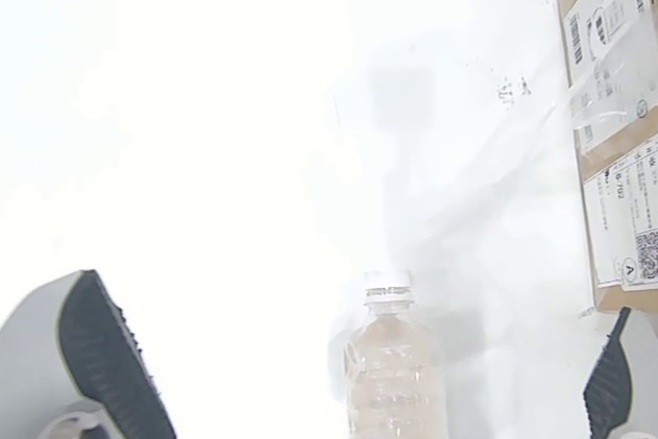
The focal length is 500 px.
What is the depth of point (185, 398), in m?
0.34
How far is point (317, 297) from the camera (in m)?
0.34
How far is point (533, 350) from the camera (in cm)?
35.2
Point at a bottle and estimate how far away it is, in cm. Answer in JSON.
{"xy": [391, 358], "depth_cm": 28.7}
